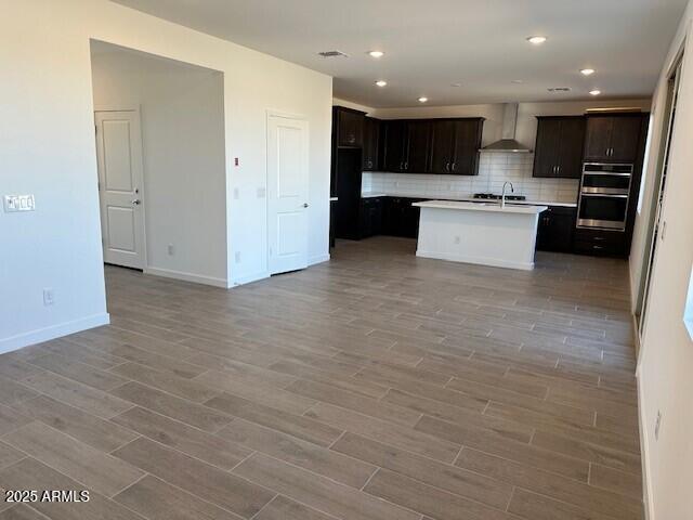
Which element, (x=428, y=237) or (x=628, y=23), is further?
(x=428, y=237)

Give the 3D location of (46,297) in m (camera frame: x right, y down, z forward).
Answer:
(-2.39, 0.30, 3.88)

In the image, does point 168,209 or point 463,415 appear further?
point 168,209

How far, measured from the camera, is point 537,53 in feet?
17.4

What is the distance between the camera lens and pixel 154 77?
5809 millimetres

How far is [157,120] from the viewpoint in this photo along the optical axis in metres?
5.89

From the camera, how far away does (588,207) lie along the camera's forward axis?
28.0ft

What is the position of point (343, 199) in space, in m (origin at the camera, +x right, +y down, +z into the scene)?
(-0.05, -1.21, 9.84)

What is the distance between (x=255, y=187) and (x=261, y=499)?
435 centimetres

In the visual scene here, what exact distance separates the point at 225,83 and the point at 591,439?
4.76m

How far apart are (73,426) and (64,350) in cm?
126

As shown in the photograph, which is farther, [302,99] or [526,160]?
[526,160]

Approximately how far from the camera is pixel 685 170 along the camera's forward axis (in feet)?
7.99

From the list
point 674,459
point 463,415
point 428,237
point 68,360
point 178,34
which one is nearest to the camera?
point 674,459

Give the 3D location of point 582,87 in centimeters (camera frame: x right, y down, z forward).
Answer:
(355, -260, 736)

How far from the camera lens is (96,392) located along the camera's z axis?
3062 mm

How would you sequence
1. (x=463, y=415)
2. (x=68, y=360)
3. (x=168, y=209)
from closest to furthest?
(x=463, y=415) < (x=68, y=360) < (x=168, y=209)

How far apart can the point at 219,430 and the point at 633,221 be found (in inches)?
310

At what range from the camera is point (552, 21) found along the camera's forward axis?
13.6 feet

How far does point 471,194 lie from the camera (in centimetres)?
995

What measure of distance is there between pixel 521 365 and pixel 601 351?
33.7 inches

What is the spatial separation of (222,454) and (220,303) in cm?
279

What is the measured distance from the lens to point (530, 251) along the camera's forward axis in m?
7.29
